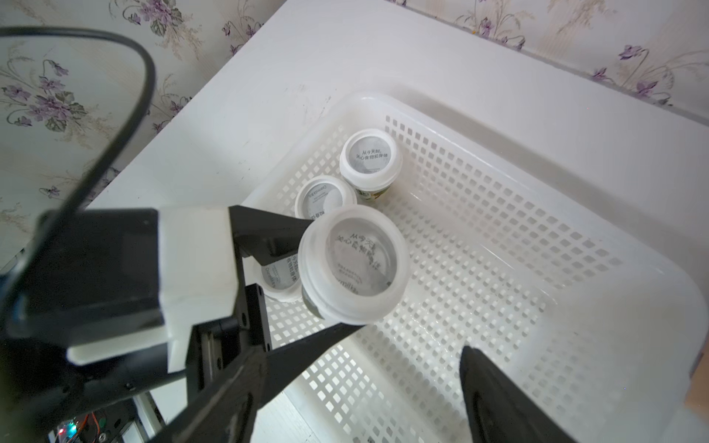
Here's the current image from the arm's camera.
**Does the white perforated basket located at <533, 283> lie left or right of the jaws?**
Right

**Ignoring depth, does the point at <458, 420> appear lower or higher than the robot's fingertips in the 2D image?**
Lower

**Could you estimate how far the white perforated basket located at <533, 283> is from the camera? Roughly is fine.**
Roughly 28 cm

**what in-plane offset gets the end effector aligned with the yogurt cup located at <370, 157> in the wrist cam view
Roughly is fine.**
Right by 1 cm, up by 2 cm

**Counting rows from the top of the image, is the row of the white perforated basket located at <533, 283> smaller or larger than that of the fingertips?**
Smaller

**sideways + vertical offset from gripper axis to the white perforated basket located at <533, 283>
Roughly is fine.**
Right by 20 cm, down by 10 cm

